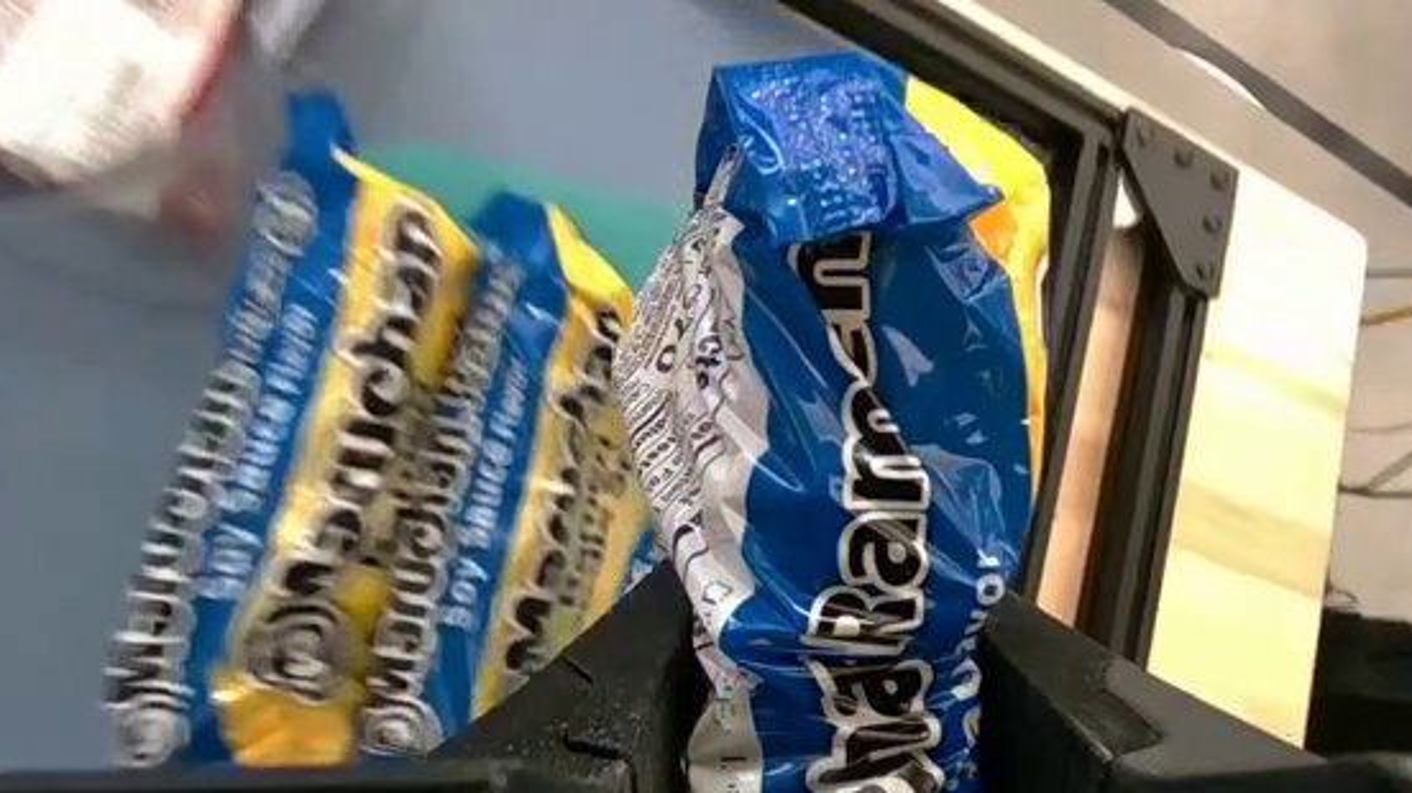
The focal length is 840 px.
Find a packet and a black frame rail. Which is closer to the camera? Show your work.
Packet: pixel (824, 356), depth ≈ 7.2 cm
Black frame rail: pixel (1103, 141), depth ≈ 32.2 cm
Depths: 7.2 < 32.2
Closer to the camera: packet
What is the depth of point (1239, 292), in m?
0.36
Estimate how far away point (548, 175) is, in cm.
25.9
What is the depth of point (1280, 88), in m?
1.67
